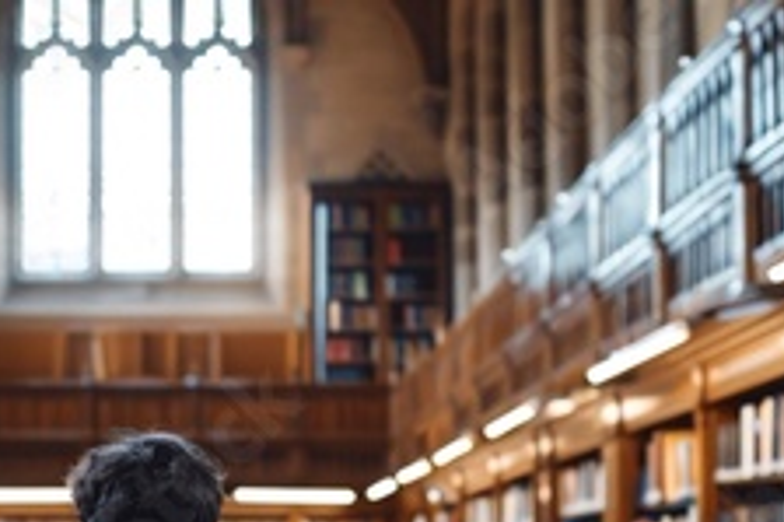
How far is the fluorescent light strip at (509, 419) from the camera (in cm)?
945.3
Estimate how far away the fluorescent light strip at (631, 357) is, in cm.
682.2
